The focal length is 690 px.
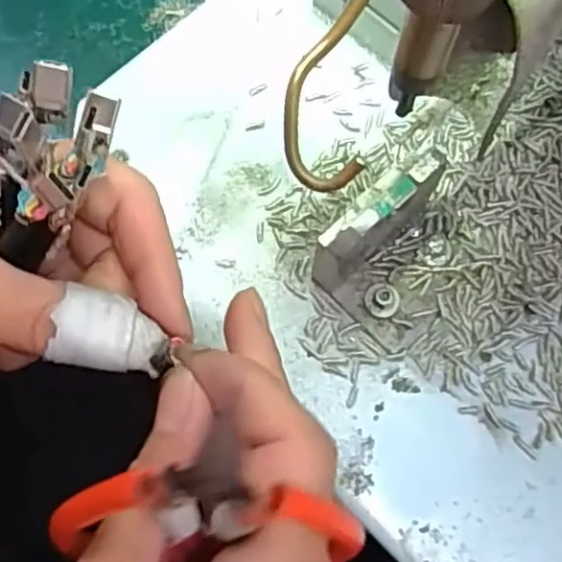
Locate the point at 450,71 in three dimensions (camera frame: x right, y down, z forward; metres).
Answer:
(0.046, -0.057, 0.185)

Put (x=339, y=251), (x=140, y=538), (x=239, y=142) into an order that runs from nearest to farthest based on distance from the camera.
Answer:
(x=140, y=538), (x=339, y=251), (x=239, y=142)

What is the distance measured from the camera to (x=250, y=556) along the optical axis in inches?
5.55

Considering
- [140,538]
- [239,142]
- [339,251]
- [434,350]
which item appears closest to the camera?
[140,538]

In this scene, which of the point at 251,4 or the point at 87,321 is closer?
the point at 87,321

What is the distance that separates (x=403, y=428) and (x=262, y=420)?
9.1 cm

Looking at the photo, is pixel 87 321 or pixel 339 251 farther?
pixel 339 251

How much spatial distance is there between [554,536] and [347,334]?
0.092 m

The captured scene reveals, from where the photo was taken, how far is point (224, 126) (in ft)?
0.872

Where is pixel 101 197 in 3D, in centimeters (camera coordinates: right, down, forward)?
(-4.7, -2.2, 18.0)

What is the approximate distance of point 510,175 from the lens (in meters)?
0.257

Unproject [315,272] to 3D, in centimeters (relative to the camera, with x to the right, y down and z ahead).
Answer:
(1.2, -0.3, 24.6)

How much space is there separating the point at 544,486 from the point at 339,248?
0.342 feet

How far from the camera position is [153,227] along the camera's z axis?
18.0cm

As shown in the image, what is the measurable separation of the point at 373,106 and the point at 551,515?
0.524 feet

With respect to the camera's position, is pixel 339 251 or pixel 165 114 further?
pixel 165 114

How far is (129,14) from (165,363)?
0.187 m

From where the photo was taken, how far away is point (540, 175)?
10.10 inches

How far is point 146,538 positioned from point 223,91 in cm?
17.4

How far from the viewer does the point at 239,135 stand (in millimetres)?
265

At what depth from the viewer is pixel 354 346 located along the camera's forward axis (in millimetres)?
239

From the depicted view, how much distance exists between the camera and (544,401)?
23.4 centimetres

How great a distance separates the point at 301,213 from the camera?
0.832 feet
